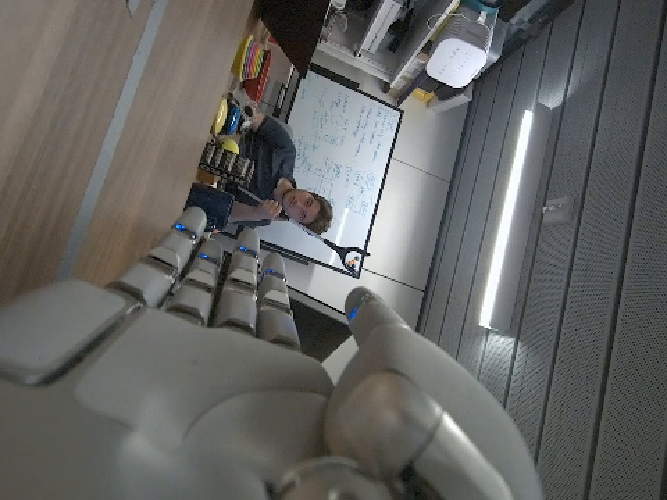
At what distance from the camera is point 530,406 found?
5.061ft

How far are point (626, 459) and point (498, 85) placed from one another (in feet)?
7.42

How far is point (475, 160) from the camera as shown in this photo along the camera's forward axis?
8.234 feet

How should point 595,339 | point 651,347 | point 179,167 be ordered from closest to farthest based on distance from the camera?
point 179,167 < point 651,347 < point 595,339

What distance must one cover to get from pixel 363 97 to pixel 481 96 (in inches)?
43.31

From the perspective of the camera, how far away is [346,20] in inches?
87.66

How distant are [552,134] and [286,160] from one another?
151.8cm

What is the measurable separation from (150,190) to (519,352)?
1.85 metres

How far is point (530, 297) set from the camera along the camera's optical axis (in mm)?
1729

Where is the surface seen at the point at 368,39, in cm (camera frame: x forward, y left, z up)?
(218.6, -22.4, 132.7)

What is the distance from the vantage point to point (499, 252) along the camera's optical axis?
1845 millimetres

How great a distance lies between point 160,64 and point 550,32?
2.70 metres

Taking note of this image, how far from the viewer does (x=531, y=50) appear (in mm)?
2303

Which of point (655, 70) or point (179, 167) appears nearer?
point (179, 167)

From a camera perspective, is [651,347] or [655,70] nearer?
[651,347]

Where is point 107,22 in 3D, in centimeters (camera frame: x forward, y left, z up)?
(16.8, 13.3, 12.4)

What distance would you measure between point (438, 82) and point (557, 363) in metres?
1.88

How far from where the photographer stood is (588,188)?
5.382 ft

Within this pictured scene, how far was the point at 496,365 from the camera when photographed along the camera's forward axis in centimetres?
176.6

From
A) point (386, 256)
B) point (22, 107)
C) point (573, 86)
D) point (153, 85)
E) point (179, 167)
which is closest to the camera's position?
point (22, 107)

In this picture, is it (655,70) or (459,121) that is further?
(459,121)

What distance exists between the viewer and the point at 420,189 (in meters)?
2.60

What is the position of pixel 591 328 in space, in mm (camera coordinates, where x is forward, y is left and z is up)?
(1427, -1056, -305)
